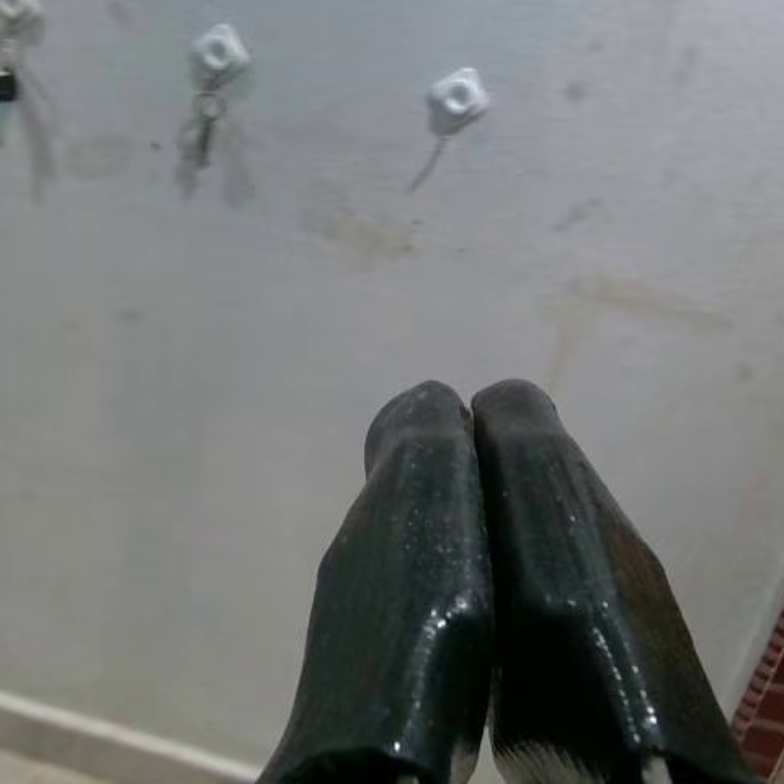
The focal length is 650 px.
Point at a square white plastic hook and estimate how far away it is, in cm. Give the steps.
Pixel: (221, 56)
Edges: (197, 67), (240, 40)
Apparent size = sqrt((240 - 197)^2 + (67 - 40)^2) = 51 px
Actual size: about 5.2 cm
Depth = focal length * actual size / apparent size = 650 * 5.2 / 51 = 66.3 cm
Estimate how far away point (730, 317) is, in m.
0.656
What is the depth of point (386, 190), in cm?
66.8
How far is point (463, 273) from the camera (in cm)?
68.0
